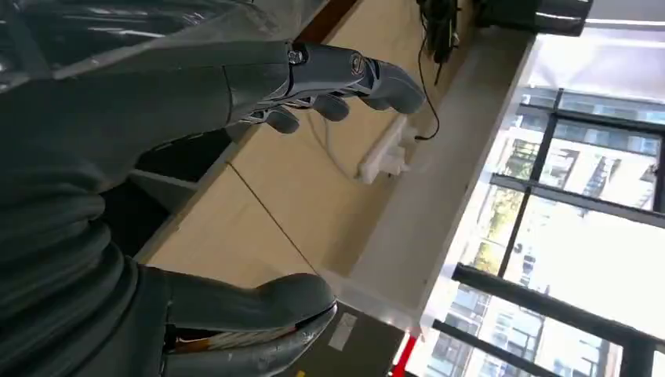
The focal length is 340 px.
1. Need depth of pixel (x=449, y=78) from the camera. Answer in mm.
Its depth is about 862 millimetres.
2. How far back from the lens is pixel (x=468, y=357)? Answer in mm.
About 1800 millimetres.
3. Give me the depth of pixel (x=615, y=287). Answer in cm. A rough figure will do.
It's 170 centimetres away.
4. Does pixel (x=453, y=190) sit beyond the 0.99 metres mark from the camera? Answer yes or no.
No
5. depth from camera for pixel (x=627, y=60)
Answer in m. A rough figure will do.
Roughly 1.60 metres from the viewpoint.
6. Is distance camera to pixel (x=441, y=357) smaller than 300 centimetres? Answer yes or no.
Yes
